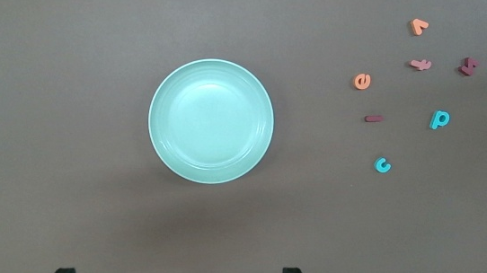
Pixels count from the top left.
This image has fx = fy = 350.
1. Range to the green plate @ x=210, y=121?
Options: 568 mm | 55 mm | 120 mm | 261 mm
568 mm
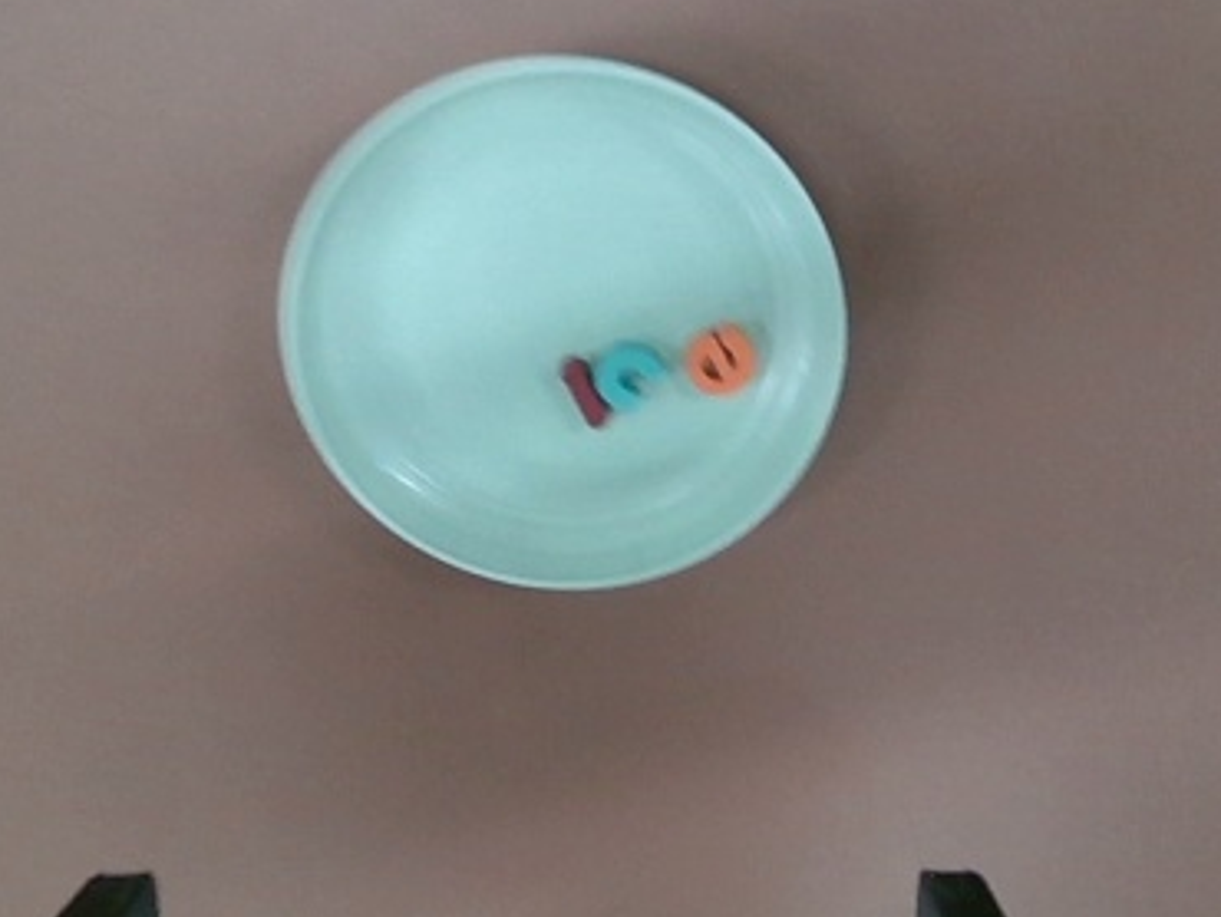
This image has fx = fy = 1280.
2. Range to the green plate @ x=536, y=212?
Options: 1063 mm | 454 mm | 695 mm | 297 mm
454 mm
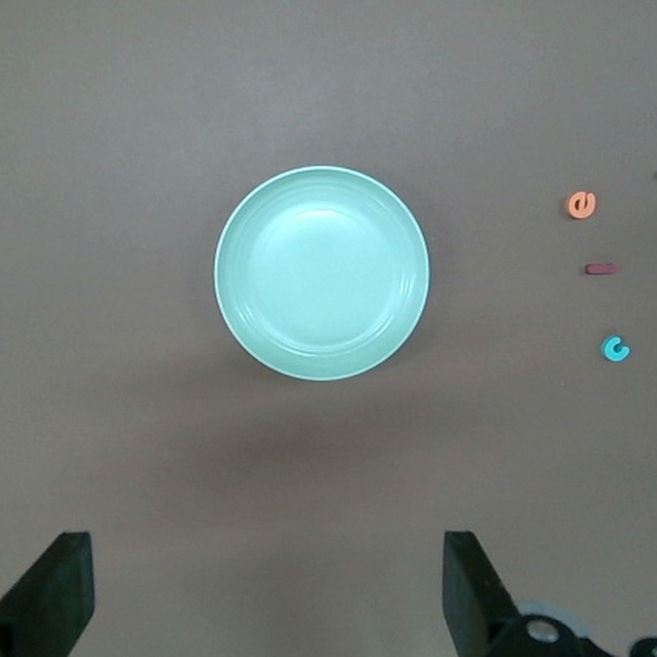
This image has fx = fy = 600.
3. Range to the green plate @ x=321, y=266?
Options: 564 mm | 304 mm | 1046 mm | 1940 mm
564 mm
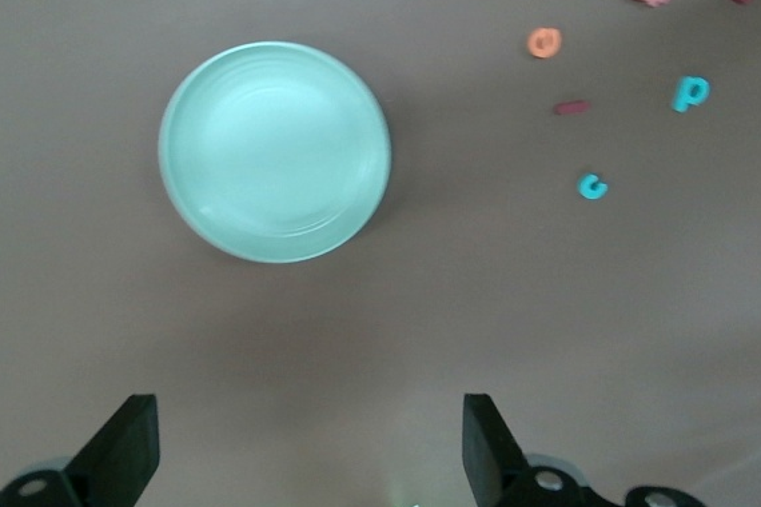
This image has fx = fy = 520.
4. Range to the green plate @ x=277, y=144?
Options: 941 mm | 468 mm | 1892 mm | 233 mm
468 mm
